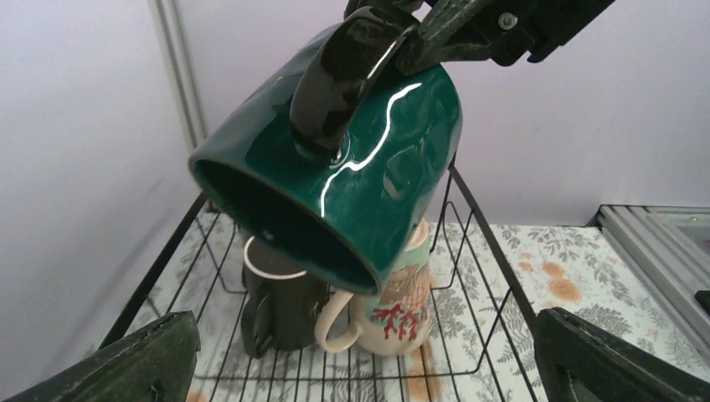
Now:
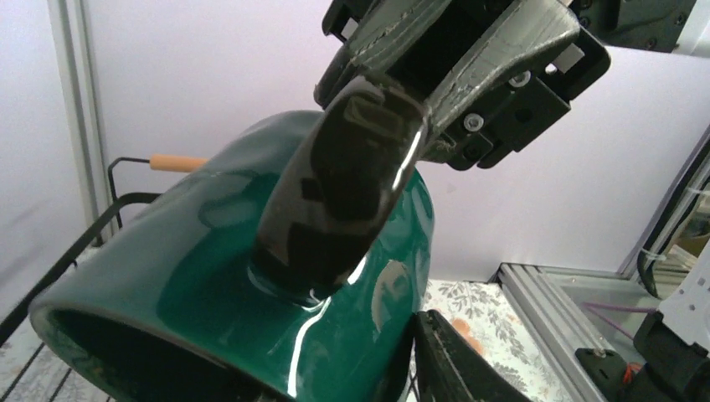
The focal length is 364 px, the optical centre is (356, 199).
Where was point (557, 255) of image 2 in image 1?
[672, 192]
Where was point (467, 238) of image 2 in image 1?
[558, 180]
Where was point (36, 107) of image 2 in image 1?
[151, 95]
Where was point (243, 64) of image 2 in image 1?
[313, 27]
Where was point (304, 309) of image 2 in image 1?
moved
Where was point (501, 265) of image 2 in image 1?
[601, 207]
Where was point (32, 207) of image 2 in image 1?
[159, 180]
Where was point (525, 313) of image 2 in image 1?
[630, 256]
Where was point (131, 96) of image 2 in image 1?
[221, 75]
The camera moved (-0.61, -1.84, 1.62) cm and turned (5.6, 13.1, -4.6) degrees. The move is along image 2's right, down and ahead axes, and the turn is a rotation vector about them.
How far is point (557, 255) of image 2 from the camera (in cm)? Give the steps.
Match in image 1: (672, 192)
Lens distortion: small
Without the rotation = (672, 192) rotated by (-5.6, -13.1, 4.6) degrees = (548, 245)
Disparity in y = 245 - 255 = -10 px
Pixels from centre = 245 - 199 = 46 px
Depth = (focal length * move down - pixels from centre * move ahead) / disparity = (364 * (-1.84) - 46 * 1.62) / (-10) = (-669.76 - 74.52) / (-10) = -744.28 / (-10) = 74.4 cm
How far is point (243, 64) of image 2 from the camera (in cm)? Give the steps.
Match in image 1: (313, 27)
Lens distortion: small
Without the rotation = (313, 27) rotated by (-5.6, -13.1, 4.6) degrees = (241, 55)
Disparity in y = 55 - 64 = -9 px, too small to triangulate
Depth: about 51.2 cm
